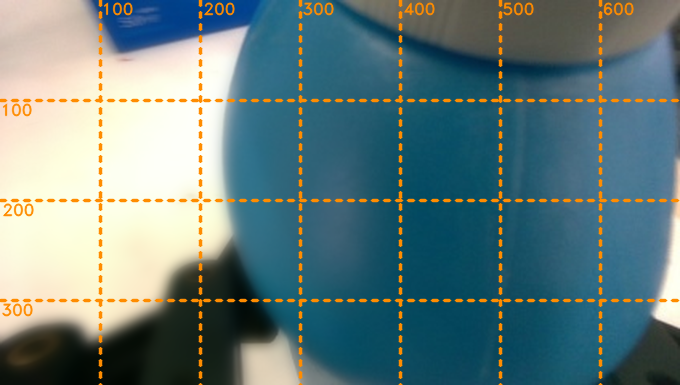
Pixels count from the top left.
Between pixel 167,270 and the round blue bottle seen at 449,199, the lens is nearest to the round blue bottle seen at 449,199.
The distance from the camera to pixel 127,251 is 0.24 m.
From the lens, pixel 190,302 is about 0.07 m away.
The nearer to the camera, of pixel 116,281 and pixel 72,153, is pixel 116,281.
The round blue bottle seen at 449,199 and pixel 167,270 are 0.23 m apart.
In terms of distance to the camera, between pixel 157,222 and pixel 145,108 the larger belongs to pixel 145,108.
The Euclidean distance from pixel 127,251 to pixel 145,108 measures 0.14 m.
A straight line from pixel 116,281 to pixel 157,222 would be 0.05 m long.
